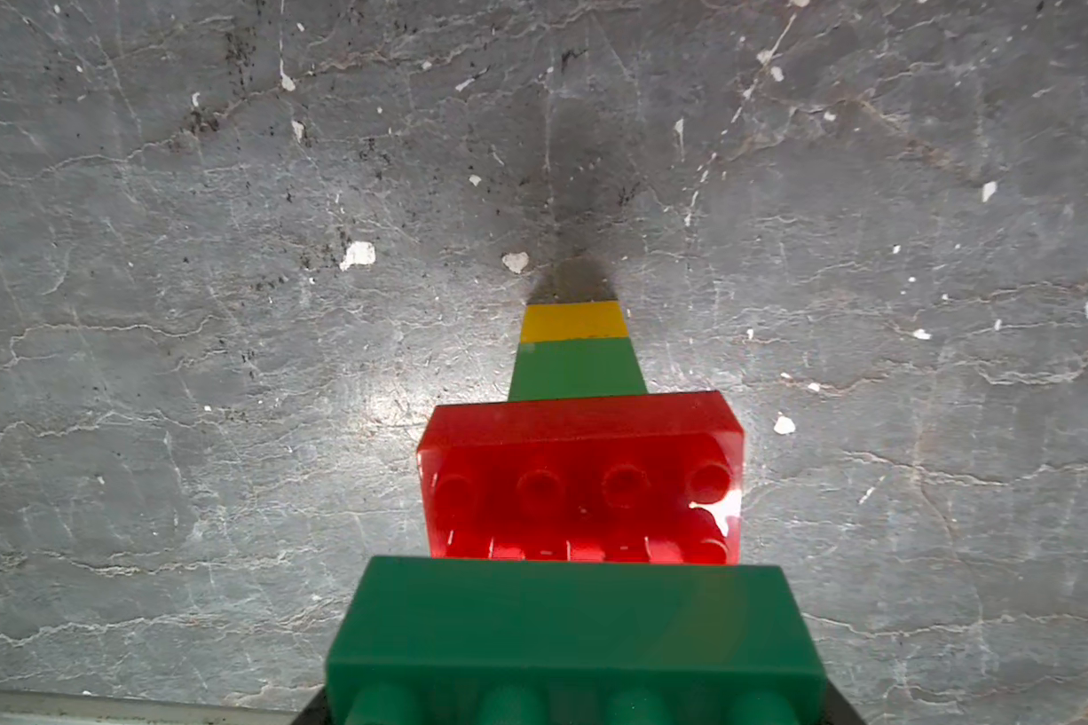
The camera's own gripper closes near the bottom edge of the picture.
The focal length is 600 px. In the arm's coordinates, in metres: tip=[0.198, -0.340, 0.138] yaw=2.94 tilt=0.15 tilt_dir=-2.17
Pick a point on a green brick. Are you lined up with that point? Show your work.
Green brick: pixel (598, 702)
Spot straight below the gripper: (576, 716)
Offset right in the picture ≈ 0.002 m
Offset up in the picture ≈ 0.018 m
Picture right, in the arm's axes = (cos(yaw), sin(yaw)) = (cos(2.94), sin(2.94)) = (-0.980, 0.200)
Picture up, in the arm's axes = (-sin(yaw), cos(yaw)) = (-0.200, -0.980)
Move = offset right × picture right + offset up × picture up = 0.002 × (-0.980, 0.200) + 0.018 × (-0.200, -0.980) = (-0.006, -0.017) m
Goal = tip + move = (0.198, -0.340) + (-0.006, -0.017) = (0.192, -0.357) m
Length of the move = √((-0.006)² + (-0.017)²) = 0.018 m
Lined up (within 0.02 m)? 0.018 < 0.02, so yes
